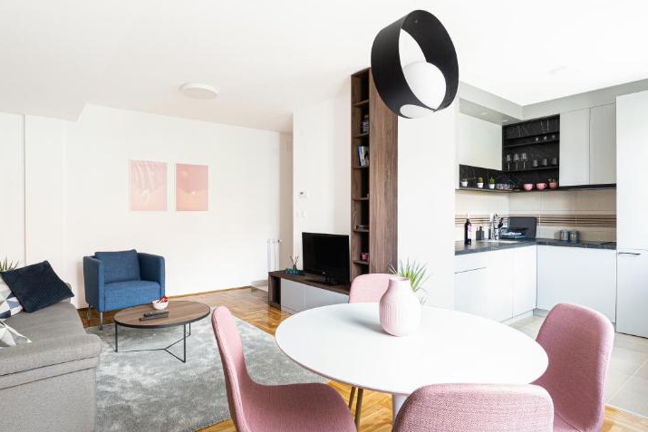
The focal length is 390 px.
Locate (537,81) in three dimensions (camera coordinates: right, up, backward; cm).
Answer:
(214, 136, -415)

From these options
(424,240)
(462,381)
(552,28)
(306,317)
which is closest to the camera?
(462,381)

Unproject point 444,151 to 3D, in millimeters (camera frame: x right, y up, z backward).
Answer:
(1070, 576, -3635)

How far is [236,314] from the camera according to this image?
14.9ft

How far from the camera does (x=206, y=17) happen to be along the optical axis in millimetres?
2649

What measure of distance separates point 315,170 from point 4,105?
3.52 meters

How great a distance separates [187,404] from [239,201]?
3942mm

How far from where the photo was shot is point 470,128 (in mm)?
4741

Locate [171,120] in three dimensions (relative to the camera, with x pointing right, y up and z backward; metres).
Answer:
(-2.14, 1.32, -5.37)

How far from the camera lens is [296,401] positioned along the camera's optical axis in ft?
5.18

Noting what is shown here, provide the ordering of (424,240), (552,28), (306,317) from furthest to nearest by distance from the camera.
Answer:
(424,240), (552,28), (306,317)

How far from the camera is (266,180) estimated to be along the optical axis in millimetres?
6375

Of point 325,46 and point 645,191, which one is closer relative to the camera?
point 325,46

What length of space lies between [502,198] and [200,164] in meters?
4.22

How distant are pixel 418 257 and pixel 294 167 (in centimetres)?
220

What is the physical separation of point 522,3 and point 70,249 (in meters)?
5.14

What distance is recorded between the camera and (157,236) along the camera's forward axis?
207 inches

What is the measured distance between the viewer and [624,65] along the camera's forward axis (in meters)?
3.79

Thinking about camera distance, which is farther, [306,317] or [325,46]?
[325,46]

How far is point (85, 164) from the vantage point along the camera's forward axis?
186 inches

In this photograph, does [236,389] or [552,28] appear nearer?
[236,389]

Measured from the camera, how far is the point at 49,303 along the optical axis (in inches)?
124

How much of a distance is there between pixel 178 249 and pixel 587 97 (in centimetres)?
535
